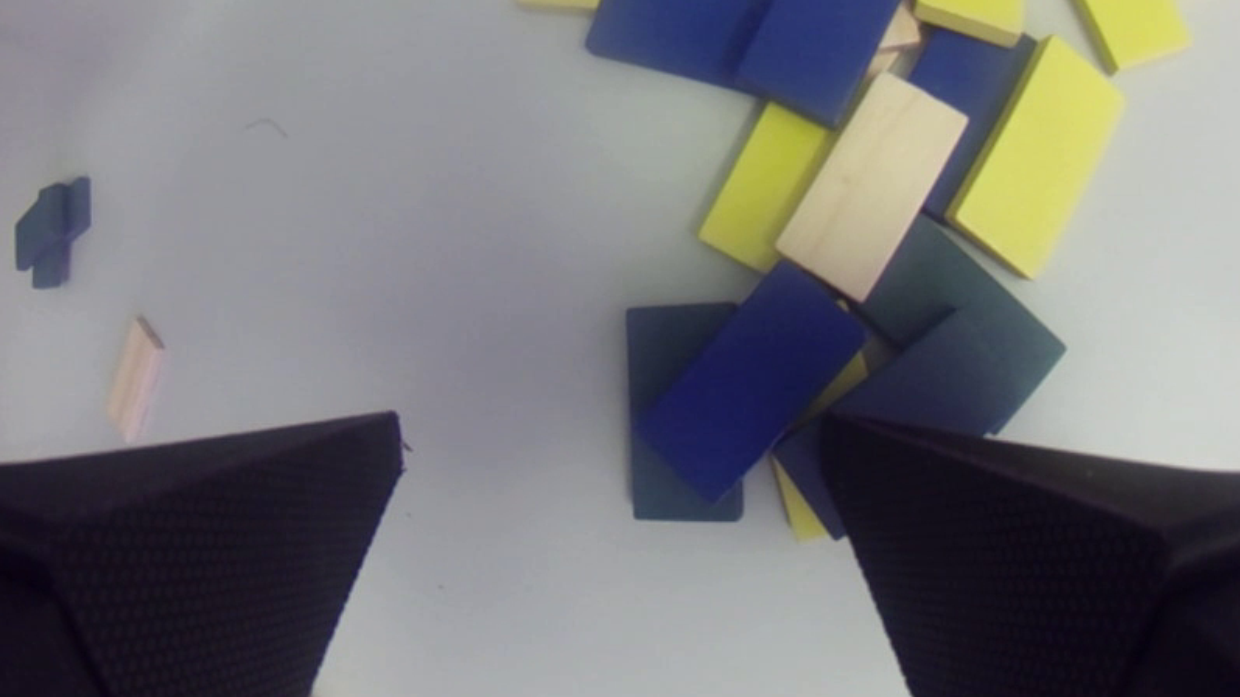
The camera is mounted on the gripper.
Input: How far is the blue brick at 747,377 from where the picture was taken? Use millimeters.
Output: 124
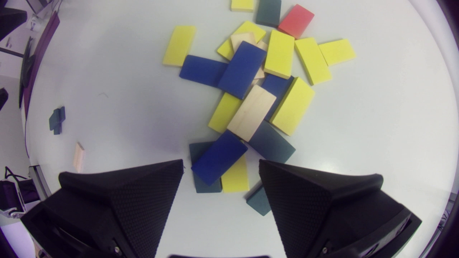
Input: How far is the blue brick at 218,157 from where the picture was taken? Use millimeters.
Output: 119
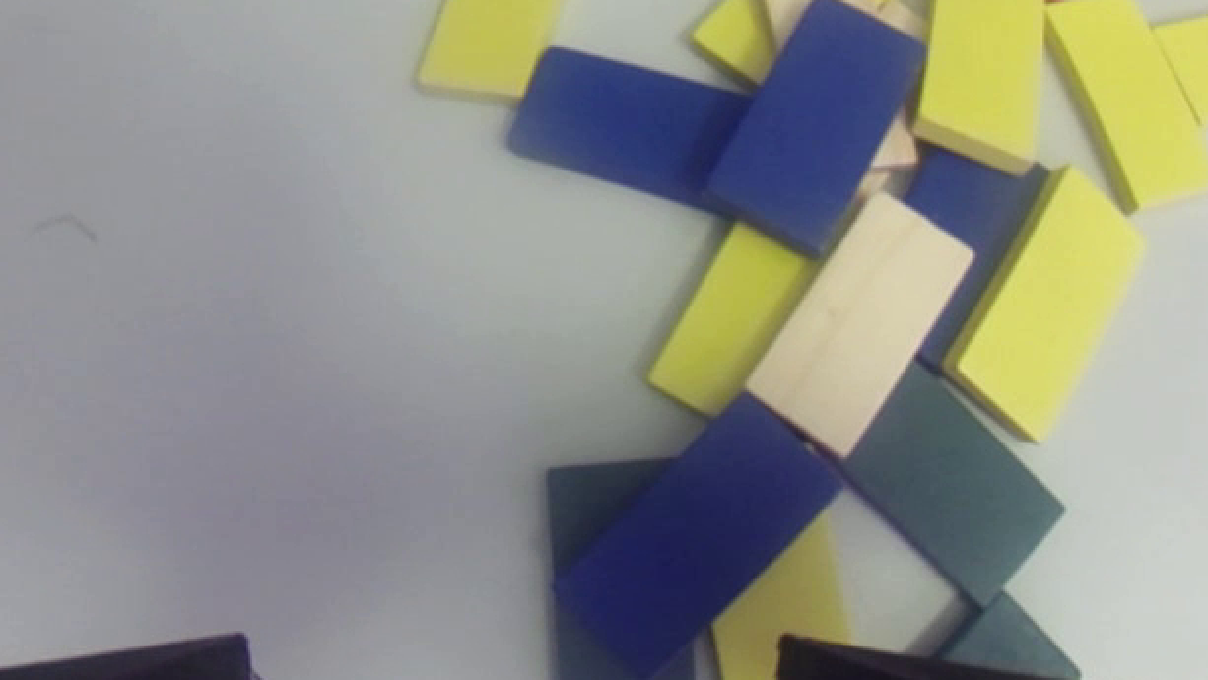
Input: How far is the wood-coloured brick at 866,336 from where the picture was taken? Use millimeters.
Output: 129
